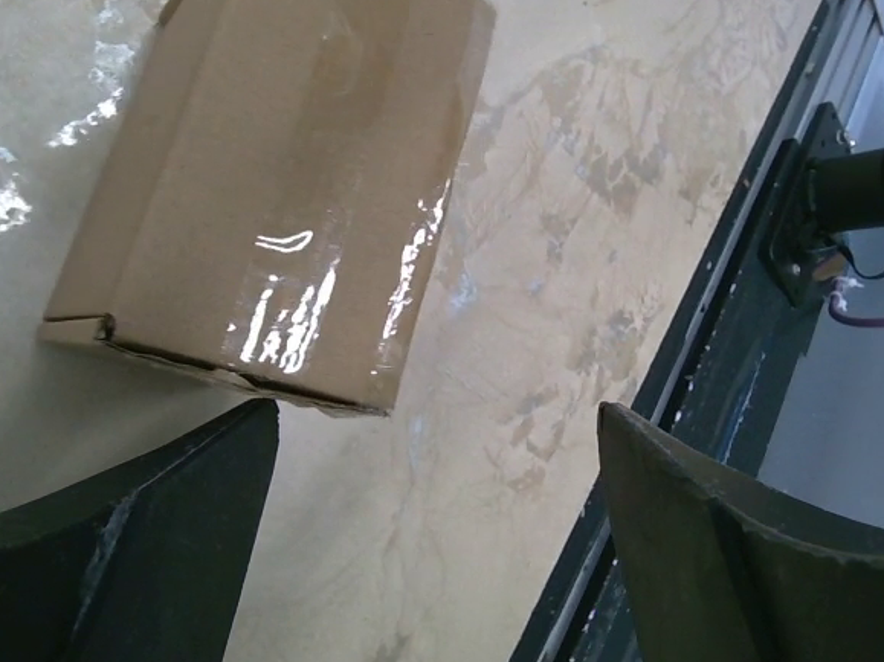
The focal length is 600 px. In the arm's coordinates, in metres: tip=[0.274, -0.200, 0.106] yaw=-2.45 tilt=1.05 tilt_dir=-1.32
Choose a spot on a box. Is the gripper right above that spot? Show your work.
Box: at (277, 173)
Where the gripper would land: (289, 391)
Offset right in the image ≈ -0.045 m
Offset up in the image ≈ 0.051 m
Image right, in the arm's axes = (cos(yaw), sin(yaw)) = (cos(-2.45), sin(-2.45)) = (-0.770, -0.638)
Image up, in the arm's axes = (-sin(yaw), cos(yaw)) = (0.638, -0.770)
Move = offset right × image right + offset up × image up = -0.045 × (-0.770, -0.638) + 0.051 × (0.638, -0.770) = (0.067, -0.011) m
New position = tip + move = (0.274, -0.200) + (0.067, -0.011) = (0.341, -0.211) m
Length of the move = √(0.067² + (-0.011)²) = 0.068 m
Lined up (within 0.02 m)? 0.068 ≥ 0.02, so no
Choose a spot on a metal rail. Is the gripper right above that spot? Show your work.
Metal rail: at (764, 249)
Where the gripper would land: (289, 391)
Offset right in the image ≈ 0.375 m
Offset up in the image ≈ 0.094 m
Image right, in the arm's axes = (cos(yaw), sin(yaw)) = (cos(-2.45), sin(-2.45)) = (-0.770, -0.638)
Image up, in the arm's axes = (-sin(yaw), cos(yaw)) = (0.638, -0.770)
Move = offset right × image right + offset up × image up = 0.375 × (-0.770, -0.638) + 0.094 × (0.638, -0.770) = (-0.229, -0.312) m
New position = tip + move = (0.274, -0.200) + (-0.229, -0.312) = (0.045, -0.512) m
Length of the move = √((-0.229)² + (-0.312)²) = 0.387 m
Lined up (within 0.02 m)? 0.387 ≥ 0.02, so no
